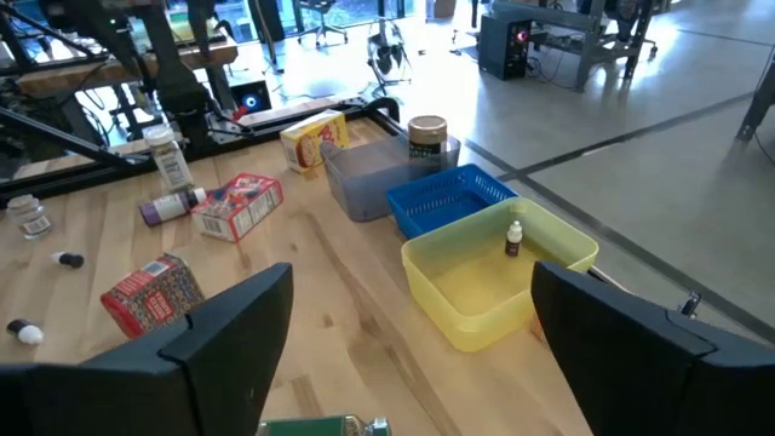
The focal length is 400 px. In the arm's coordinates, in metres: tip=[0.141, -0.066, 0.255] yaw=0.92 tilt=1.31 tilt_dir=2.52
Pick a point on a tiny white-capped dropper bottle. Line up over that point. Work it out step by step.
Tiny white-capped dropper bottle: at (515, 239)
Spot straight below the gripper: below the picture
Gap right in the picture ~ 0.126 m
Gap up in the picture ~ 0.301 m
Picture right, in the arm's axes = (cos(yaw), sin(yaw)) = (cos(0.92), sin(0.92)) = (0.606, 0.796)
Picture up, in the arm's axes = (-sin(yaw), cos(yaw)) = (-0.796, 0.606)
Move = gap right * picture right + gap up * picture up = 0.126 * (0.606, 0.796) + 0.301 * (-0.796, 0.606) = (-0.163, 0.283) m
Target = tip + move = (0.141, -0.066) + (-0.163, 0.283) = (-0.022, 0.217) m
Length of the move = sqrt((-0.163)**2 + 0.283**2) = 0.327 m
Lined up to begin with (within 0.02 m)? 0.327 >= 0.02, so no
